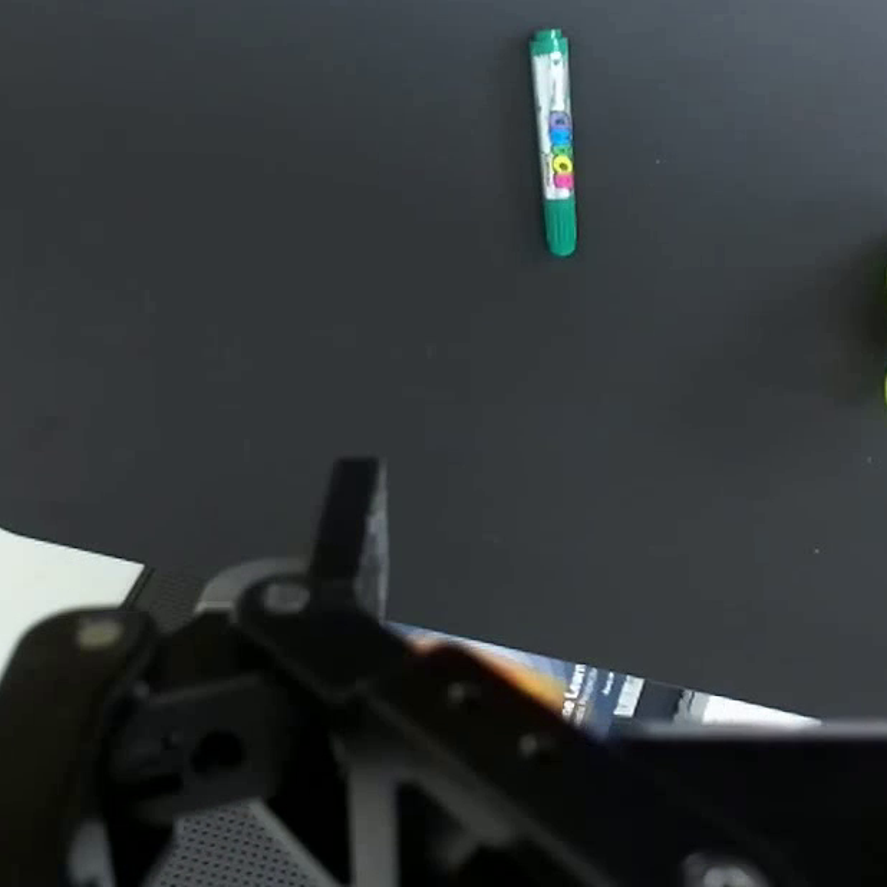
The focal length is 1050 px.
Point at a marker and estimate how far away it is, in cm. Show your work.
Location: (550, 42)
Edges: (547, 30), (566, 254)
Size in pixels = √((566 − 547)² + (254 − 30)²) = 225 px
Real size ≈ 11.6 cm
Distance from the camera = focal length × real size / size in pixels = 1050 × 11.6 / 225 = 54.1 cm
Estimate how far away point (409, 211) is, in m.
0.589
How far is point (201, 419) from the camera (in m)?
0.651
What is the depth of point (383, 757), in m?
0.091
